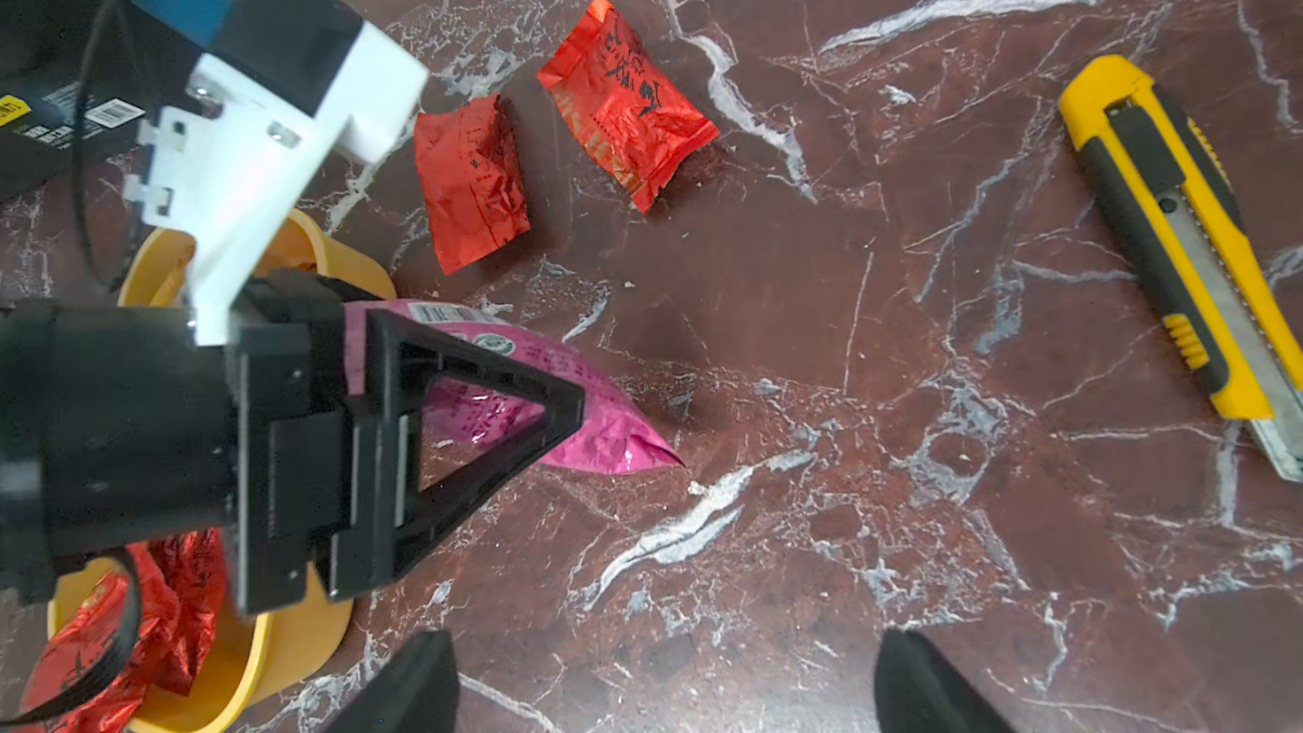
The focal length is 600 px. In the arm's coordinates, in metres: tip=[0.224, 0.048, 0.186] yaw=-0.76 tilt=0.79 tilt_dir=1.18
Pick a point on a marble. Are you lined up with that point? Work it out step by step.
Marble: pixel (838, 579)
Going straight down, the gripper lands at: (804, 553)
Error right in the picture ≈ 0.013 m
Error up in the picture ≈ -0.010 m
Picture right, in the arm's axes = (cos(yaw), sin(yaw)) = (cos(-0.76), sin(-0.76)) = (0.725, -0.689)
Picture up, in the arm's axes = (-sin(yaw), cos(yaw)) = (0.689, 0.725)
Move = error right × picture right + error up × picture up = 0.013 × (0.725, -0.689) + (-0.010) × (0.689, 0.725) = (0.003, -0.016) m
Target = tip + move = (0.224, 0.048) + (0.003, -0.016) = (0.227, 0.032) m
Distance to move = √(0.003² + (-0.016)²) = 0.016 m
Lined up (within 0.02 m)? 0.016 < 0.02, so yes
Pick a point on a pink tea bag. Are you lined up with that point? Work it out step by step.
Pink tea bag: pixel (616, 432)
Going straight down, the gripper lands at: (804, 553)
Error right in the picture ≈ -0.063 m
Error up in the picture ≈ 0.044 m
Picture right, in the arm's axes = (cos(yaw), sin(yaw)) = (cos(-0.76), sin(-0.76)) = (0.725, -0.689)
Picture up, in the arm's axes = (-sin(yaw), cos(yaw)) = (0.689, 0.725)
Move = error right × picture right + error up × picture up = -0.063 × (0.725, -0.689) + 0.044 × (0.689, 0.725) = (-0.015, 0.075) m
Target = tip + move = (0.224, 0.048) + (-0.015, 0.075) = (0.209, 0.123) m
Distance to move = √((-0.015)² + 0.075²) = 0.076 m
Lined up (within 0.02 m)? 0.076 ≥ 0.02, so no
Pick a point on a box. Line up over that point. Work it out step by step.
Box: pixel (258, 672)
Going straight down, the gripper lands at: (804, 553)
Error right in the picture ≈ -0.235 m
Error up in the picture ≈ -0.051 m
Picture right, in the arm's axes = (cos(yaw), sin(yaw)) = (cos(-0.76), sin(-0.76)) = (0.725, -0.689)
Picture up, in the arm's axes = (-sin(yaw), cos(yaw)) = (0.689, 0.725)
Move = error right × picture right + error up × picture up = -0.235 × (0.725, -0.689) + (-0.051) × (0.689, 0.725) = (-0.206, 0.125) m
Target = tip + move = (0.224, 0.048) + (-0.206, 0.125) = (0.018, 0.173) m
Distance to move = √((-0.206)² + 0.125²) = 0.241 m
Lined up before the move (within 0.02 m)? 0.241 ≥ 0.02, so no
